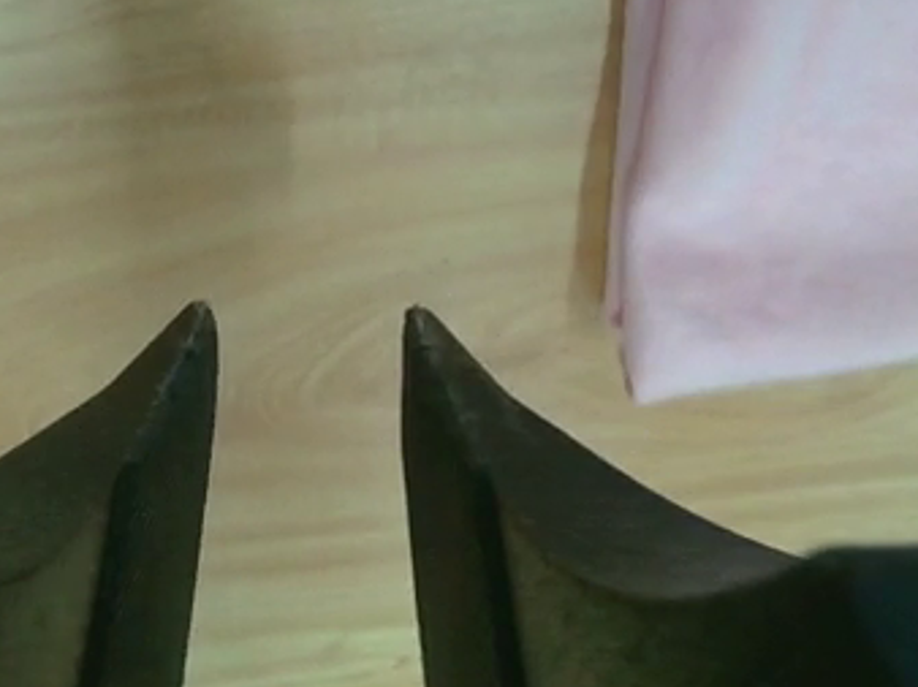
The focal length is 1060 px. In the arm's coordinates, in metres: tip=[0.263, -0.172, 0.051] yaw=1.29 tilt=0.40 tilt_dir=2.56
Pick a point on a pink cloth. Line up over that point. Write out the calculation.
Pink cloth: pixel (889, 156)
Where the gripper would land: (279, 205)
Error right in the picture: about 0.104 m
Error up in the picture: about 0.010 m
Picture right, in the arm's axes = (cos(yaw), sin(yaw)) = (cos(1.29), sin(1.29)) = (0.277, 0.961)
Picture up, in the arm's axes = (-sin(yaw), cos(yaw)) = (-0.961, 0.277)
Move = error right * picture right + error up * picture up = 0.104 * (0.277, 0.961) + 0.010 * (-0.961, 0.277) = (0.019, 0.103) m
Goal = tip + move = (0.263, -0.172) + (0.019, 0.103) = (0.282, -0.069) m
Length of the move = sqrt(0.019^2 + 0.103^2) = 0.105 m
Lined up before moving (within 0.02 m)? 0.105 >= 0.02, so no
